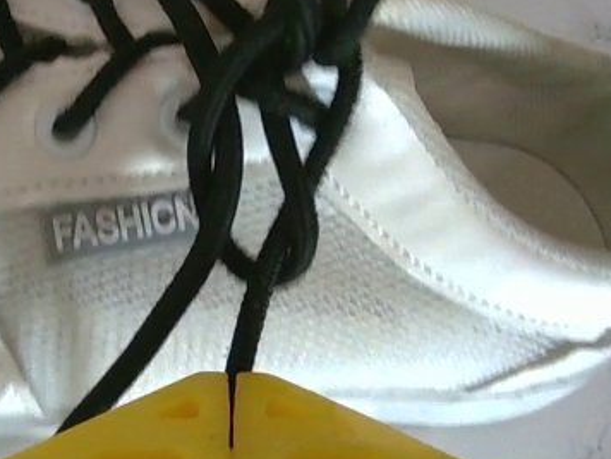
1. How much distance separates the camera from pixel (515,176)? [mm] Leave out the unit.
178
2. What's the distance from my viewpoint to pixel (43,86)? [mm] Leave out the unit.
100
3. Compute the depth of pixel (538,434) in camera coordinates. [mm] Leave out the unit.
189
